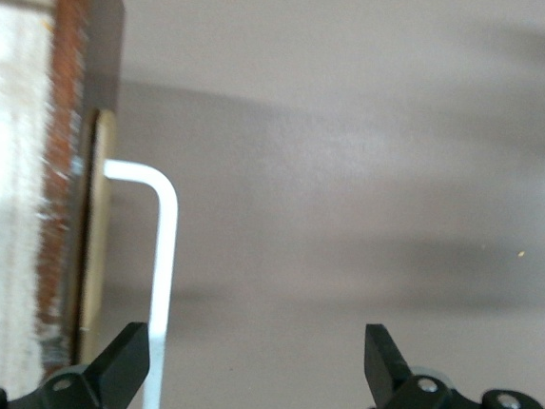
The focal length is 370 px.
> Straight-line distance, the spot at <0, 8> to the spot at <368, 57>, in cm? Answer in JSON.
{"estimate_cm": 26.6}
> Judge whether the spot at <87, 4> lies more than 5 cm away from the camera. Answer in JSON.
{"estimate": true}
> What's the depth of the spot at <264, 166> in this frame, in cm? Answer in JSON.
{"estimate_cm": 31.5}
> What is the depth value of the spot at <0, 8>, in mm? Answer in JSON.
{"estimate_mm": 166}
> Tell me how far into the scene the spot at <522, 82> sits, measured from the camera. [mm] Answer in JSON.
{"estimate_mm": 360}
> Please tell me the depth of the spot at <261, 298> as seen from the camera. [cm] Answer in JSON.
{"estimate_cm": 31.9}
